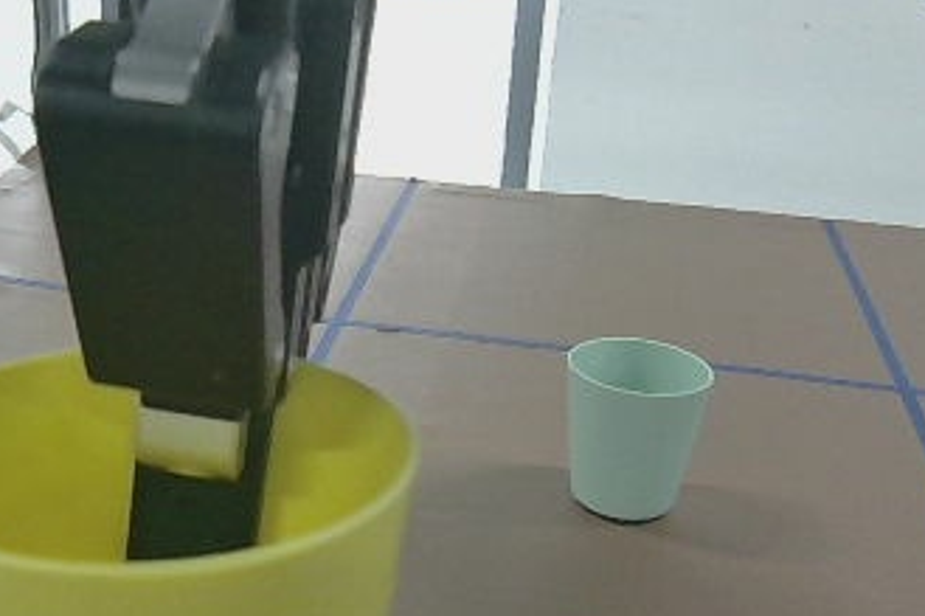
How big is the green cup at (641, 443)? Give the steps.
Actual size ≈ 10.5 cm
Edges: (641, 338), (641, 521)
Apparent size = 521 - 338 = 183 px
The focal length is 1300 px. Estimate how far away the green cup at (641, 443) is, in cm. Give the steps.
Distance from the camera = focal length · actual size / apparent size = 1300 · 10.5 / 183 = 74.6 cm
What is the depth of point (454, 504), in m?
0.74
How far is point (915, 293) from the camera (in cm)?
107.8
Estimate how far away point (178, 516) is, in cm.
24.3
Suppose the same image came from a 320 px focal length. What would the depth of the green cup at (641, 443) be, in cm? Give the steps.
Distance from the camera = focal length · actual size / apparent size = 320 · 10.5 / 183 = 18.4 cm
